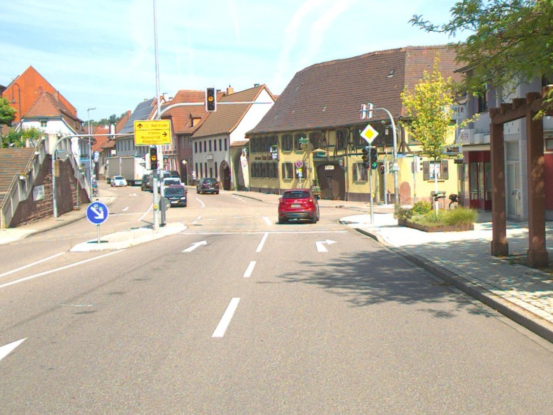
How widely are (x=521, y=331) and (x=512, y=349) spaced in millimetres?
1050

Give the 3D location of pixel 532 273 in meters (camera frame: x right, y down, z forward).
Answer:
(4.19, 1.03, 12.62)

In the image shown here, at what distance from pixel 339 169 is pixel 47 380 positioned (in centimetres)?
6281

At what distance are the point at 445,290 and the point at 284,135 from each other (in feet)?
211

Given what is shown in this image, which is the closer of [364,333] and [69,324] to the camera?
[364,333]

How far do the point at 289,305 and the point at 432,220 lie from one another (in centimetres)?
1645

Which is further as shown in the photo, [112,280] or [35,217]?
[35,217]

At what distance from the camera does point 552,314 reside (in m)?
8.98

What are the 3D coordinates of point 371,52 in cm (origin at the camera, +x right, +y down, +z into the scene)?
(837, -1300, 6868)

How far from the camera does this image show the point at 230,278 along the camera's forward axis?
14.1 m

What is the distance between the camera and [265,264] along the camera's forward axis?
16780 mm

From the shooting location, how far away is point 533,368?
6.86 m

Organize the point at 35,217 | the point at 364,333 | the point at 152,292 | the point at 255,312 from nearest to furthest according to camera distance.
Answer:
the point at 364,333 → the point at 255,312 → the point at 152,292 → the point at 35,217

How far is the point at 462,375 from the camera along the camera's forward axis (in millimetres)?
6660

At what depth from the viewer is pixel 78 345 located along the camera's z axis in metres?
7.92

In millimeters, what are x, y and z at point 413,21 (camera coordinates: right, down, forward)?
(2255, -2928, 12790)

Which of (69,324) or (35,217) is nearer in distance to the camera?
(69,324)

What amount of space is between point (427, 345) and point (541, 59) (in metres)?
4.15

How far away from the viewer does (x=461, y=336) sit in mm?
8295

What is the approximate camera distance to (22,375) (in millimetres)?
6839

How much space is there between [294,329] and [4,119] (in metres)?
59.7

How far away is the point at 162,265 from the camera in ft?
55.6

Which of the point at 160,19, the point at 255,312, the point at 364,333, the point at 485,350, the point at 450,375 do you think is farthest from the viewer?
the point at 160,19
